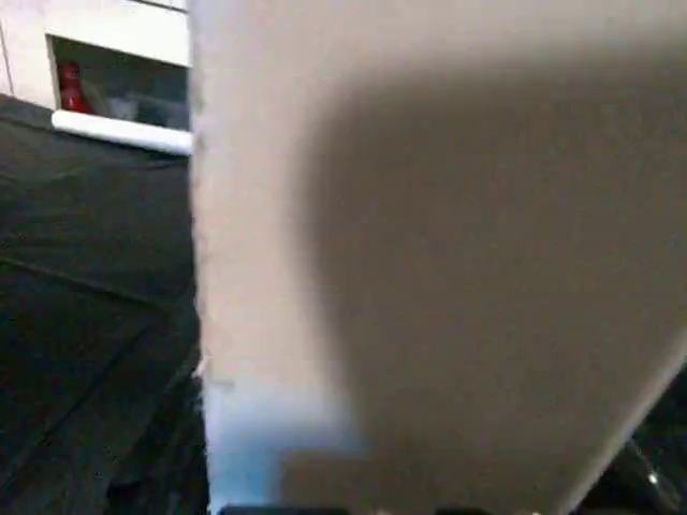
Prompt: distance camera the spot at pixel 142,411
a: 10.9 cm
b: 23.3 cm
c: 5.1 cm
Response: b

